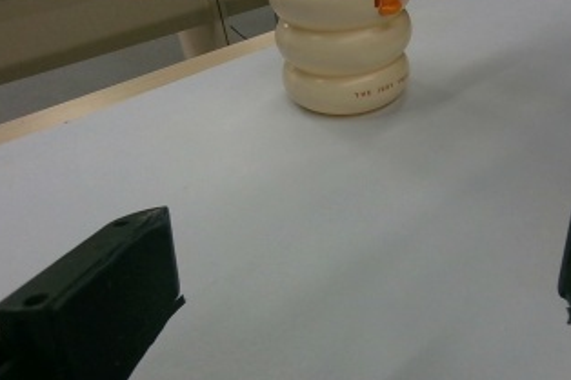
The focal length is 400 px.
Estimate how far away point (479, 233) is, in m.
0.210
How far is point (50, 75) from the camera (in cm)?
143.5
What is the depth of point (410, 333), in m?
0.169
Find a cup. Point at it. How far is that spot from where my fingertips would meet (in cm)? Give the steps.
Where the fingertips would meet: pixel (369, 217), depth: about 11.4 cm
Cup: pixel (346, 42), depth: about 26.3 cm
Ahead = object depth - fingertip depth = 26.3 - 11.4 = 14.9 cm
Right of the fingertips: about -0.3 cm
Down from the fingertips: about -10.7 cm
Distance = sqrt(ahead^2 + right^2 + down^2) = sqrt(14.9^2 + (-0.3)^2 + (-10.7)^2) = 18.3 cm
